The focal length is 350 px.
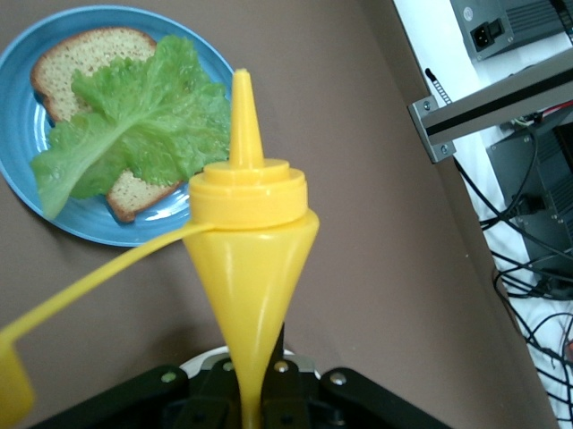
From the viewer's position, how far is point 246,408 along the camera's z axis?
0.357ft

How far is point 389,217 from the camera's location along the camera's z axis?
1.334ft

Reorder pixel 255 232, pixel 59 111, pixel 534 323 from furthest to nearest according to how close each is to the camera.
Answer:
pixel 534 323 → pixel 59 111 → pixel 255 232

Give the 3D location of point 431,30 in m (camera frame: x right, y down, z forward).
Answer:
(0.193, -0.251, 0.463)

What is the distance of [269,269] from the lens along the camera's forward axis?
0.100 metres

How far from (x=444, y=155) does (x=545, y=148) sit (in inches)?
5.62

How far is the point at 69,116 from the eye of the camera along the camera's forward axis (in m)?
0.262

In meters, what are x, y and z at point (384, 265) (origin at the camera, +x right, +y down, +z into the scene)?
(0.110, 0.057, 0.398)

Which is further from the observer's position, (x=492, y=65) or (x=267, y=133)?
(x=492, y=65)

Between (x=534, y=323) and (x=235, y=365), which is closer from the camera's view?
(x=235, y=365)

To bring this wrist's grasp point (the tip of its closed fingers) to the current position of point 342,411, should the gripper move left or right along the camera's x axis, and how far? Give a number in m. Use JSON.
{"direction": "right", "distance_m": 0.027}

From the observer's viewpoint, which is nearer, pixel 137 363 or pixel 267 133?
pixel 137 363

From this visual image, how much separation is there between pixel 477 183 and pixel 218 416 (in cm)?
49.1

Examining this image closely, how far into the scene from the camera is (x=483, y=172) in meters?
0.485

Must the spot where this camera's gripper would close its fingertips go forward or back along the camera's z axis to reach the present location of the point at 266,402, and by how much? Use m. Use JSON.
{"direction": "back", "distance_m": 0.070}

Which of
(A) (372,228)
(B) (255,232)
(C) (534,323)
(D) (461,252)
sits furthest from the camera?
(C) (534,323)

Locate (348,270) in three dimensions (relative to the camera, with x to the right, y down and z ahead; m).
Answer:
(0.065, 0.059, 0.379)

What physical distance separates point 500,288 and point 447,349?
0.399ft

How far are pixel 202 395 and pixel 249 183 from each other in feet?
0.204

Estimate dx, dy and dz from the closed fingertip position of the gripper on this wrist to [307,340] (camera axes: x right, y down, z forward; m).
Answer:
(0.030, 0.067, 0.189)

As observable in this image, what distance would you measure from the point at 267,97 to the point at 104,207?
18.9cm

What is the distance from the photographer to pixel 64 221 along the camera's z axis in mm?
257

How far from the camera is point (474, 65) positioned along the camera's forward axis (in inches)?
19.44

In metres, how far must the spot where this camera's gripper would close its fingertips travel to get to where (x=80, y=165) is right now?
0.171

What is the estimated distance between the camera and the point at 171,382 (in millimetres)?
107

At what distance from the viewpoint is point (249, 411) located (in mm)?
109

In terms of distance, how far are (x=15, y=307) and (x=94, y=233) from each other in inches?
3.14
